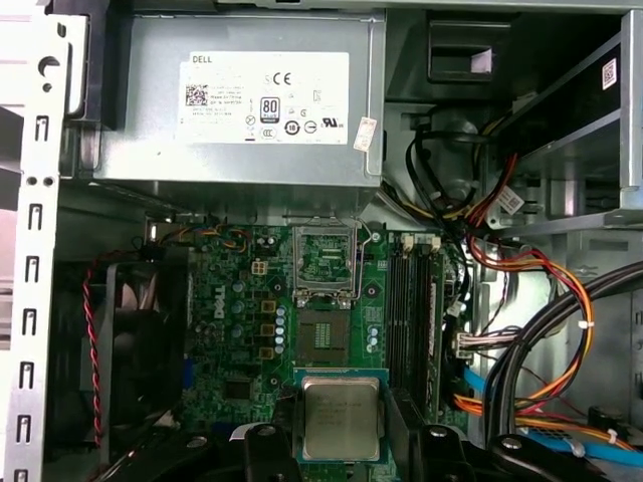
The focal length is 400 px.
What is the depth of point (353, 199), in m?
0.222
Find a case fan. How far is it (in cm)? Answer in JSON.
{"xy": [111, 342], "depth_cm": 17.7}
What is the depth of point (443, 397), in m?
0.291
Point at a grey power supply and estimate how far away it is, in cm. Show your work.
Pixel: (240, 100)
Endpoints: (126, 112), (380, 115)
Size in pixels = sqrt((380 - 126)^2 + (115 - 112)^2) = 254 px
Real size ≈ 11.7 cm
Depth = focal length * real size / size in pixels = 400 * 11.7 / 254 = 18.4 cm
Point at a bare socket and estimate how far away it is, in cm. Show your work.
Pixel: (324, 336)
Endpoints: (297, 337), (350, 338)
Size in pixels = sqrt((350 - 297)^2 + (338 - 337)^2) = 53 px
Real size ≈ 4.1 cm
Depth = focal length * real size / size in pixels = 400 * 4.1 / 53 = 30.9 cm
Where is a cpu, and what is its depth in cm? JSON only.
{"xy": [343, 417], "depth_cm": 15.3}
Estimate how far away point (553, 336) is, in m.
0.327
